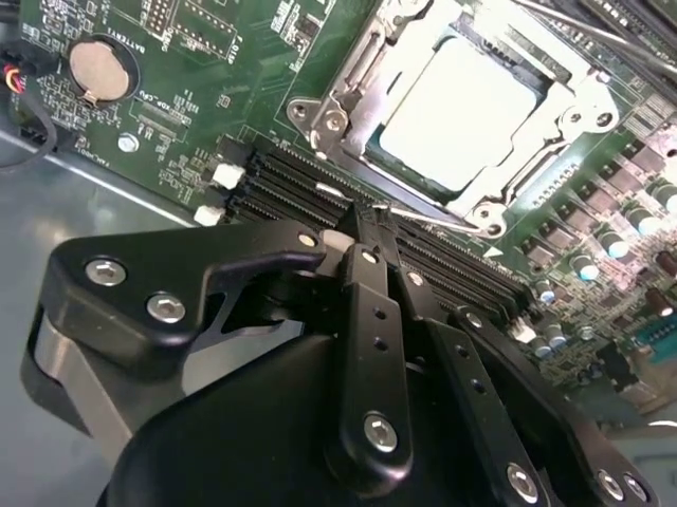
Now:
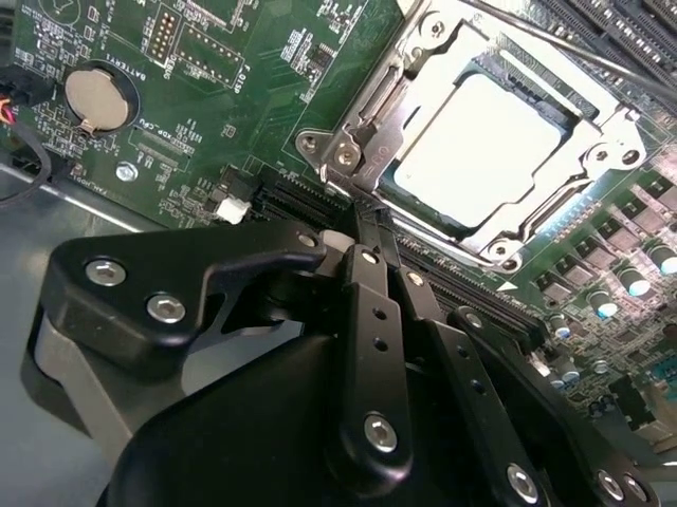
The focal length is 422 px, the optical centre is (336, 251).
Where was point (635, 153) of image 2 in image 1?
[608, 116]
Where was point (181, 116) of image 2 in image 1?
[178, 87]
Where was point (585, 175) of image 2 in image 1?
[562, 138]
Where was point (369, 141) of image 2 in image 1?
[355, 106]
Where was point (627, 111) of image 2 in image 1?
[598, 73]
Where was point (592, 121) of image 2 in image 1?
[566, 84]
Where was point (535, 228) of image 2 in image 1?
[517, 192]
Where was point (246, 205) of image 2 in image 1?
[241, 170]
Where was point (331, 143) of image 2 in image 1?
[320, 110]
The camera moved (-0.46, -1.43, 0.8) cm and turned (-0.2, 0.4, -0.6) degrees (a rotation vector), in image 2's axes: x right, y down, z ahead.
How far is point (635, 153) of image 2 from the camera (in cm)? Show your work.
In image 1: (608, 116)
Lens distortion: small
Corrected for the turn = (608, 116) rotated by (0.2, -0.4, 0.6) degrees = (606, 118)
Parallax in y = 118 − 153 = -35 px
Pixels from centre = 118 − 251 = -133 px
Depth = (focal length × move down − pixels from centre × move ahead) / parallax = (422 × (-1.43) − (-133) × 0.8) / (-35) = (-603.46 − (-106.4)) / (-35) = -497.06 / (-35) = 14.2 cm
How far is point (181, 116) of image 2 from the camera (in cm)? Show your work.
In image 1: (178, 87)
Lens distortion: small
Corrected for the turn = (178, 87) rotated by (0.2, -0.4, 0.6) degrees = (176, 83)
Parallax in y = 83 − 116 = -33 px
Pixels from centre = 83 − 251 = -168 px
Depth = (focal length × move down − pixels from centre × move ahead) / parallax = (422 × (-1.43) − (-168) × 0.8) / (-33) = (-603.46 − (-134.4)) / (-33) = -469.06 / (-33) = 14.2 cm
